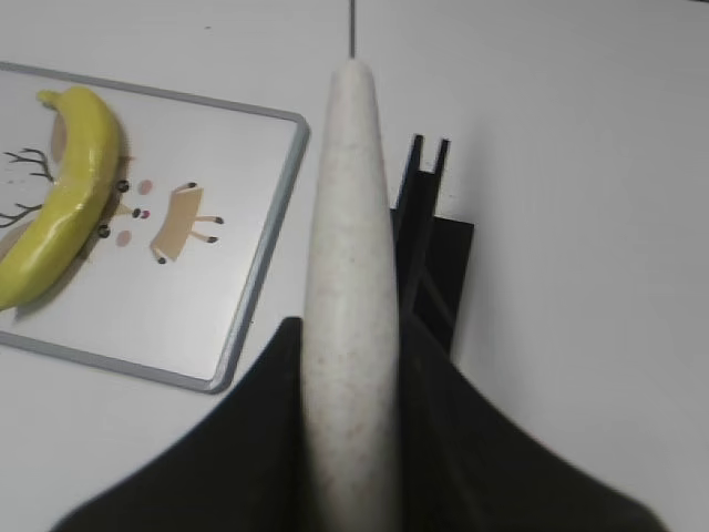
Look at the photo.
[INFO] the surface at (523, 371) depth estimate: 0.367 meters.
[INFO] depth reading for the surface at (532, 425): 0.356 meters.
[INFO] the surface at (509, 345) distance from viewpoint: 0.374 meters.
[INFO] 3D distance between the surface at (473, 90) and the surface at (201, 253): 0.252 meters.
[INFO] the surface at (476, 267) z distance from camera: 0.394 meters.
